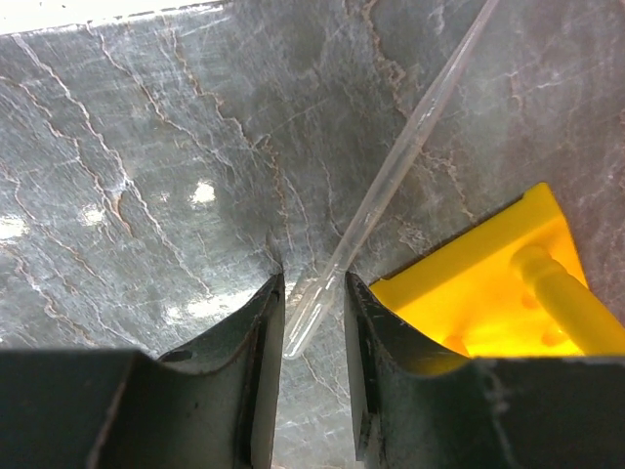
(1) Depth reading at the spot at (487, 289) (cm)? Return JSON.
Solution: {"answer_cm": 14.9}
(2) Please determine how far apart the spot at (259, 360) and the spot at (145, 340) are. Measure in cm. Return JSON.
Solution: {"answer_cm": 9.8}
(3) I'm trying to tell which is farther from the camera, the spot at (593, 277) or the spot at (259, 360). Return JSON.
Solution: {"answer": "spot at (593, 277)"}
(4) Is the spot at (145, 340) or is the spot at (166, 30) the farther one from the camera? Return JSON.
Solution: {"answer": "spot at (145, 340)"}
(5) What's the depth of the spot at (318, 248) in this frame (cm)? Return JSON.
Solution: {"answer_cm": 14.6}
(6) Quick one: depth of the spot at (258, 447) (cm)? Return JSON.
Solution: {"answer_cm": 8.2}
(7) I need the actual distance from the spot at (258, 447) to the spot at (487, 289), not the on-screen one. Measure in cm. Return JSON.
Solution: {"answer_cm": 10.7}
